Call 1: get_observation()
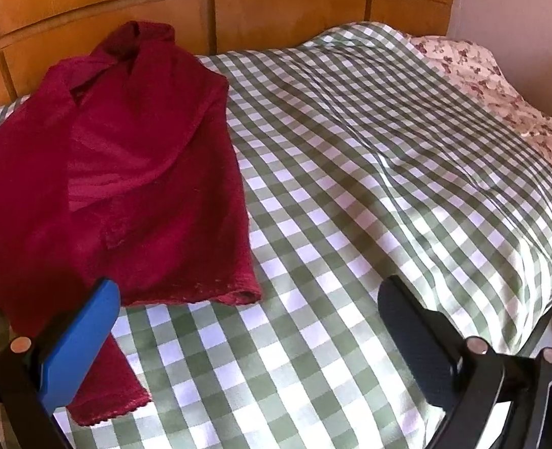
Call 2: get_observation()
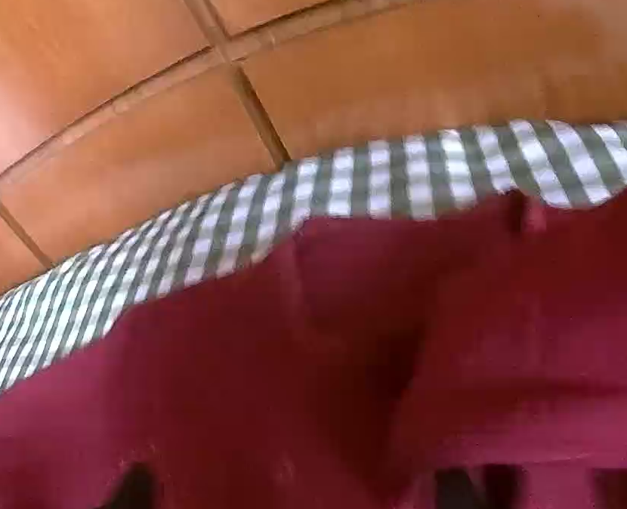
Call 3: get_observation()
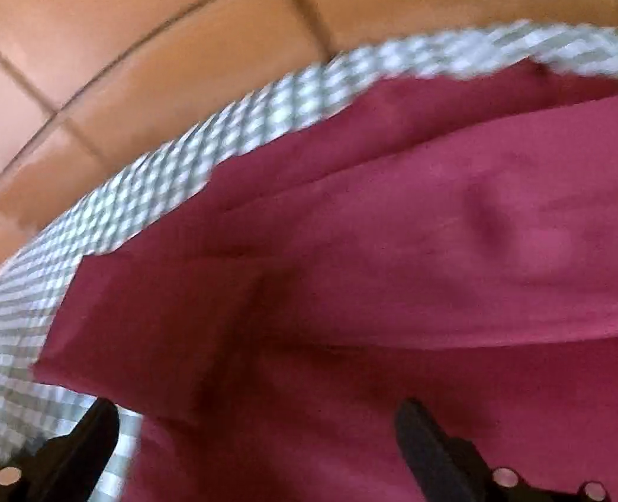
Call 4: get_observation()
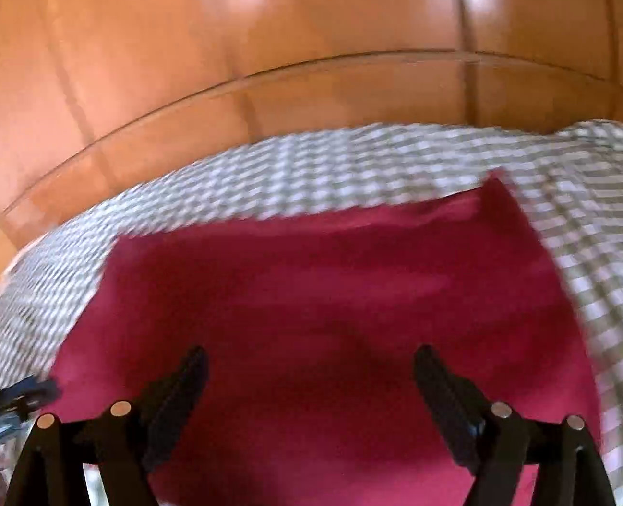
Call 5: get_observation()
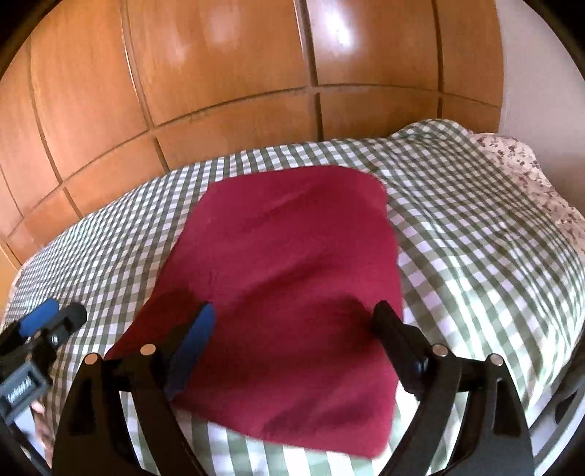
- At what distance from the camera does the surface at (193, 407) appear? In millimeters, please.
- around 93 millimeters
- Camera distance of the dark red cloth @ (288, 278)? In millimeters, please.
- around 142 millimeters
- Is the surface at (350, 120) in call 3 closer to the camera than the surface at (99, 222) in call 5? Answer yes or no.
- yes
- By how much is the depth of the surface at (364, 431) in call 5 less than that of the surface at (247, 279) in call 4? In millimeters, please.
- 148 millimeters
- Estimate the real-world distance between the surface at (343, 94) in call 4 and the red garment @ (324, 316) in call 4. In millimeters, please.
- around 398 millimeters
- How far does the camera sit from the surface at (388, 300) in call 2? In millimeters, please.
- around 233 millimeters
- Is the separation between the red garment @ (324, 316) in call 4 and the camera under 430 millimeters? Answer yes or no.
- yes
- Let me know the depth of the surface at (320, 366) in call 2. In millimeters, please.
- around 218 millimeters
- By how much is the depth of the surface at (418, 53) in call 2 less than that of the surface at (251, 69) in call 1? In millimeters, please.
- 111 millimeters
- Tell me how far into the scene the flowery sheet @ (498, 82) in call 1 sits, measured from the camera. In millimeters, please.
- around 551 millimeters
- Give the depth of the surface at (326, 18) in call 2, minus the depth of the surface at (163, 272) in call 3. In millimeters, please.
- 90 millimeters
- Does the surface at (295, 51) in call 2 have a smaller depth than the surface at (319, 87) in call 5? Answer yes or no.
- yes
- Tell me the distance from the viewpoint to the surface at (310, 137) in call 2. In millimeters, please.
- around 392 millimeters
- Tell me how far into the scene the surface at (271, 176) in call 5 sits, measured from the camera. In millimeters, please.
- around 234 millimeters
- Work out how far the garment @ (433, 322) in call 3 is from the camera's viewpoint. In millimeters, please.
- around 144 millimeters
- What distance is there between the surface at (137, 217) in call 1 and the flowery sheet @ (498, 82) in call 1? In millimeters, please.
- around 792 millimeters
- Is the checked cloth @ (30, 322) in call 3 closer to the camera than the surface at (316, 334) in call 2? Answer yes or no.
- no
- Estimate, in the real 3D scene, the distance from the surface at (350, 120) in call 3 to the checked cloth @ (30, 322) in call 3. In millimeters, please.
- around 435 millimeters
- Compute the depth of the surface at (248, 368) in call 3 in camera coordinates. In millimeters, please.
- around 172 millimeters
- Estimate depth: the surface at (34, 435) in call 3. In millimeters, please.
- around 233 millimeters
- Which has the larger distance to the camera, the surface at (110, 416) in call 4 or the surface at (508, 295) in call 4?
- the surface at (508, 295) in call 4
